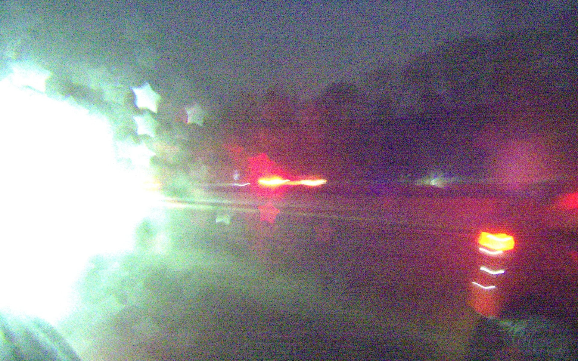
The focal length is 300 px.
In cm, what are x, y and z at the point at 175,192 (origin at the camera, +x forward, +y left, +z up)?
(2211, 807, -91)

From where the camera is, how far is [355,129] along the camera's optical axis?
59.5 meters

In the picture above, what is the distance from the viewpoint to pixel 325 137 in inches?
2527

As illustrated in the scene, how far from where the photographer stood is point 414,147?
39.4 meters

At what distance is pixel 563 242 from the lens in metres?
2.16

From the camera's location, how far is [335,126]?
2256 inches

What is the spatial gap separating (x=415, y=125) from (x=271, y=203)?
1366 inches

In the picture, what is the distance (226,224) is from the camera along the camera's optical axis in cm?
1098

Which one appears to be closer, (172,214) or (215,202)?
(172,214)

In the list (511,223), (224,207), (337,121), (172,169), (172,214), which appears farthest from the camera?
(172,169)

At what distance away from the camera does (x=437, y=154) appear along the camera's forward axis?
120ft

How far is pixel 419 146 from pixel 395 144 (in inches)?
329

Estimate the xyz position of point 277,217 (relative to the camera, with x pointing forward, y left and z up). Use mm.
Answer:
(13654, 323, -1671)

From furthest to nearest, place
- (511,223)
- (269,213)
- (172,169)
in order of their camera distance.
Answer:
(172,169) → (269,213) → (511,223)

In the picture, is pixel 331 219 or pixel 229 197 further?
pixel 229 197

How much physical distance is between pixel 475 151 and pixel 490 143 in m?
1.70

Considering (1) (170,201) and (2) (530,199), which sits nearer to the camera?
(2) (530,199)

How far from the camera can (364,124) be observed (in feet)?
191

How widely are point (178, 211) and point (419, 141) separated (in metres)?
35.4

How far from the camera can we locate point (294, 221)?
37.8 ft

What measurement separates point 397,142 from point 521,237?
45520 mm

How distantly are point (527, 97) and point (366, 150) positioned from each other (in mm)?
37273

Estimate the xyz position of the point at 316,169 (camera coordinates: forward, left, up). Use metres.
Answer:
(48.26, -5.07, 1.59)
